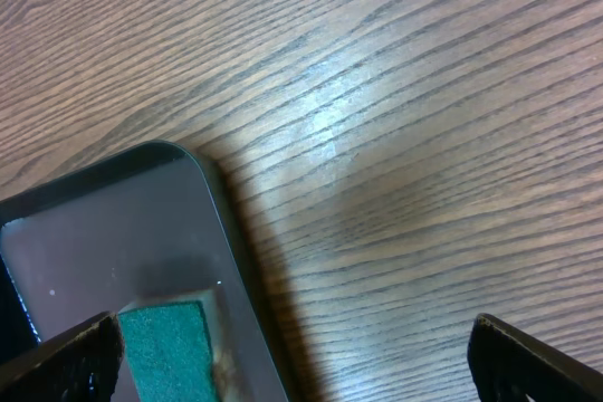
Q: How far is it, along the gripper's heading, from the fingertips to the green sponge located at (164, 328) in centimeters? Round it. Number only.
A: 8
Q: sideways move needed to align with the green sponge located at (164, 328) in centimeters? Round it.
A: left: 7
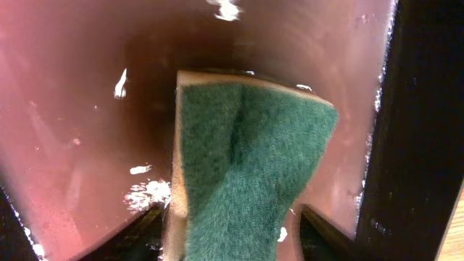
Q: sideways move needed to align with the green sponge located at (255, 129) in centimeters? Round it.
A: right: 1
